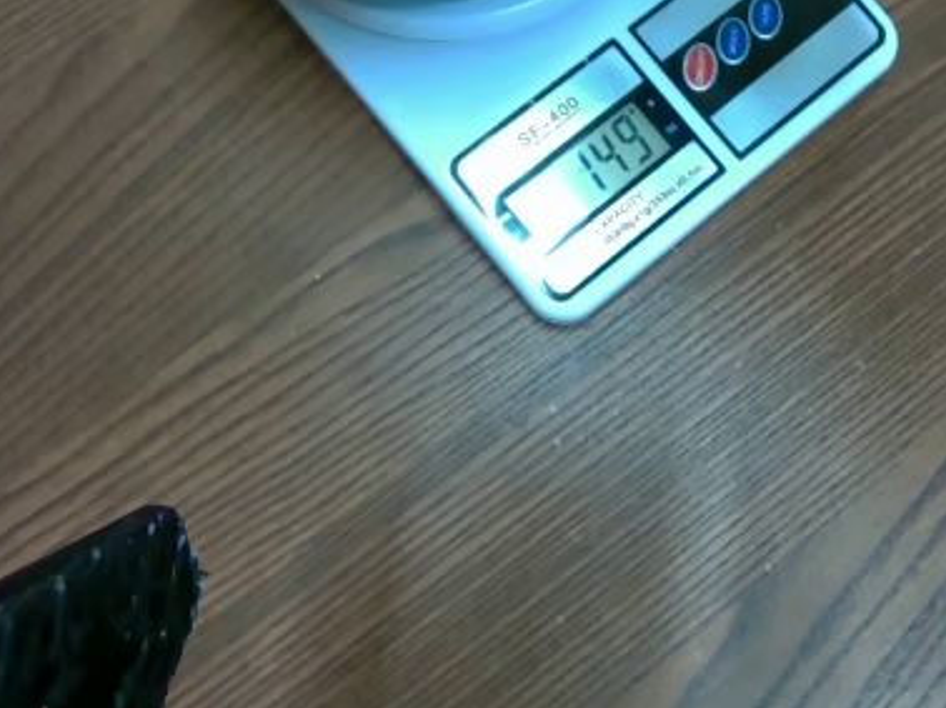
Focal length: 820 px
the display near (619,148) width, estimated	0.8 in
longest side of the display near (619,148)	2.1 in
